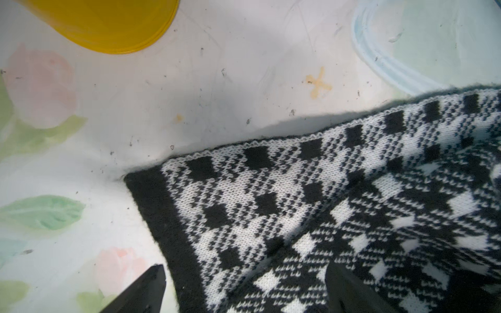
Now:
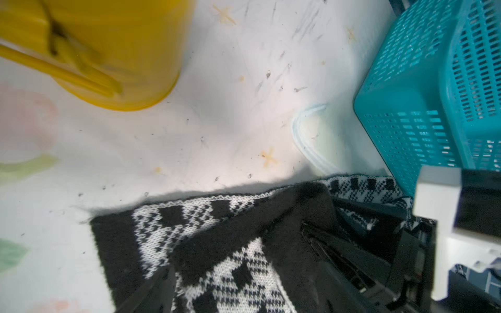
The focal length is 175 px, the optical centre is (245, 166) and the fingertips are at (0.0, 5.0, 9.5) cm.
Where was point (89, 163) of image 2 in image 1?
[112, 119]
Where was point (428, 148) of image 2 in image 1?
out of view
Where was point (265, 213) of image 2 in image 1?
[316, 159]
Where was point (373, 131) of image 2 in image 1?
out of view
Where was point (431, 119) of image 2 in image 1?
out of view
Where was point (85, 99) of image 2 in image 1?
[90, 47]
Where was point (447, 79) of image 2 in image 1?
out of view
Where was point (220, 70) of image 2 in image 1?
out of view
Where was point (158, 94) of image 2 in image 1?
[162, 21]
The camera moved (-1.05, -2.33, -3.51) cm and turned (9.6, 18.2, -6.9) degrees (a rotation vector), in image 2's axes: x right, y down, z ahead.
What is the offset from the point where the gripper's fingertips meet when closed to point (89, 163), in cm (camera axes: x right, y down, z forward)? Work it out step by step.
Same point in image 1: (112, 119)
Lens distortion: small
Corrected for the turn = (112, 119) rotated by (-9.6, -18.2, 6.9) degrees = (11, 113)
Disparity in x = 11 - 89 = -78 px
Pixels from centre = 11 - 245 = -234 px
Depth = (focal length * move right - pixels from centre * move ahead) / disparity = (175 * (-1.05) - (-234) * (-3.51)) / (-78) = (-183.75 - 821.34) / (-78) = -1005.09 / (-78) = 12.9 cm
Right of the camera = (x - centre x) * depth / focal length = (89 - 245) * 12.9 / 175 = -11.5 cm
Down from the camera = (y - centre y) * depth / focal length = (163 - 166) * 12.9 / 175 = -0.2 cm
From the fingertips = (right, down, depth) - fingertips = (-11.5, -0.2, 12.9) - (0.0, 5.0, 9.5) = (-11.5, -5.2, 3.4) cm
Would the fingertips close on that exact spot? no
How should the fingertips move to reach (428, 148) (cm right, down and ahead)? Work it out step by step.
Same point in image 1: out of view, so can't triangulate
Depth ≈ 21.4 cm
Right of the camera = (x - centre x) * depth / focal length = (428 - 245) * 21.4 / 175 = 22.4 cm
Down from the camera = (y - centre y) * depth / focal length = (148 - 166) * 21.4 / 175 = -2.2 cm
From the fingertips = (right, down, depth) - fingertips = (22.4, -2.2, 21.4) - (0.0, 5.0, 9.5) = (22.4, -7.2, 11.9) cm
Would the fingertips close on that exact spot? no
